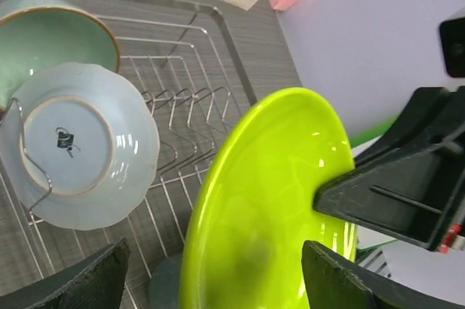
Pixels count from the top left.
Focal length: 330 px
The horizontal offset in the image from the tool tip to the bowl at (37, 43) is 15 centimetres left.
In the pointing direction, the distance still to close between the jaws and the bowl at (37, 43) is 20 centimetres.
